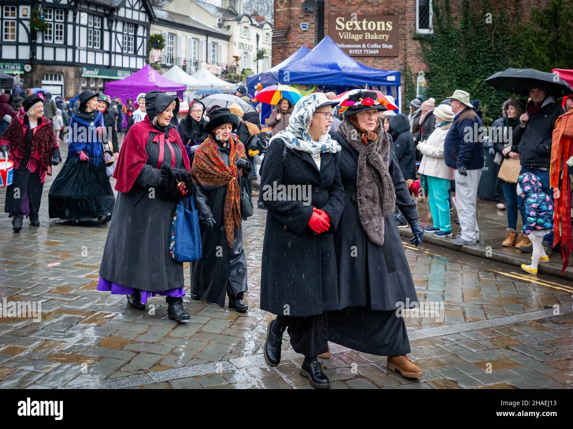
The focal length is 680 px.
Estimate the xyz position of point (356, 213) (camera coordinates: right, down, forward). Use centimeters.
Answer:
(49, -1, 472)

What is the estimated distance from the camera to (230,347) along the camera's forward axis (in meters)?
5.34

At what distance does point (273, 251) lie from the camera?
466 cm

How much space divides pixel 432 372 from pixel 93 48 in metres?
41.0

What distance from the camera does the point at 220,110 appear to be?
634 centimetres

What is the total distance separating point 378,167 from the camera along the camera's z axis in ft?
15.6

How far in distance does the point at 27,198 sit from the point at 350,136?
6.91 meters

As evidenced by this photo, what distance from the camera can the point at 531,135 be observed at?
8.29 metres

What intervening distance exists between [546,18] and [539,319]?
6.50 meters

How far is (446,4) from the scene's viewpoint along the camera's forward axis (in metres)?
21.2

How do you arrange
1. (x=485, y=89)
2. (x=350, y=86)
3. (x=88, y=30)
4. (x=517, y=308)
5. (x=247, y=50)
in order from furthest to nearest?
(x=247, y=50) → (x=88, y=30) → (x=485, y=89) → (x=350, y=86) → (x=517, y=308)

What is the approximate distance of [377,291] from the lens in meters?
4.62

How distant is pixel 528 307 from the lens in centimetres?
672

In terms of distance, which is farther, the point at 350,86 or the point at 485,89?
the point at 485,89

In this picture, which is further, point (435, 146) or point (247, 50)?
point (247, 50)

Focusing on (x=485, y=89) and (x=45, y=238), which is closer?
(x=45, y=238)

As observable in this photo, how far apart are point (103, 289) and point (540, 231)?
512 centimetres

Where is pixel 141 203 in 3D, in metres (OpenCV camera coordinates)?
(-1.27, -0.09, 5.94)

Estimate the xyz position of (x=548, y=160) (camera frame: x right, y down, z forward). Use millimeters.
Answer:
(3167, -653, 8145)

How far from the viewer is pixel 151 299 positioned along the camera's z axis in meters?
6.79

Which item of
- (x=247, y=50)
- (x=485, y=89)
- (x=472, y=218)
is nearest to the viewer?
(x=472, y=218)

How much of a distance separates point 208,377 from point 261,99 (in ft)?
32.9

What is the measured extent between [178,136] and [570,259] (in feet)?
17.6
